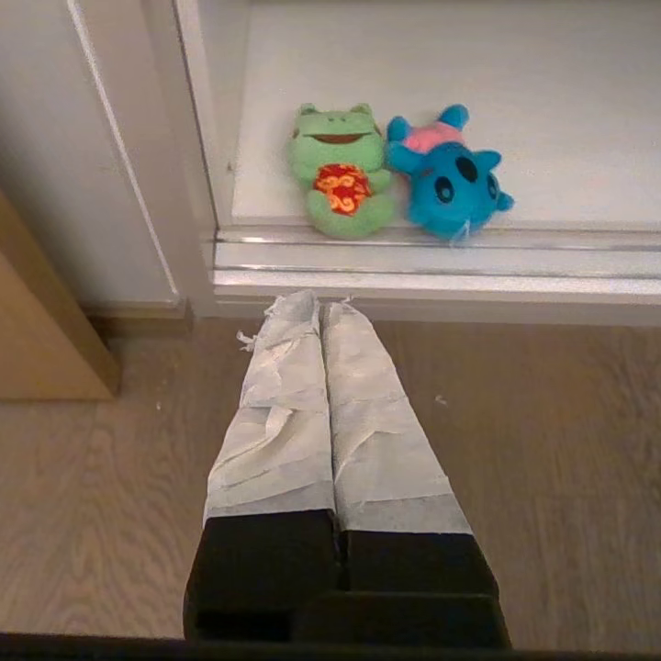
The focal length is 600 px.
If a plate must go to the right of both the teal-blue plush toy and the green frog plush in the image, which one must it go beside, the green frog plush or the teal-blue plush toy?
=> The teal-blue plush toy.
To fix the centring error on the teal-blue plush toy, should the camera be rotated left or right?
=> Right.
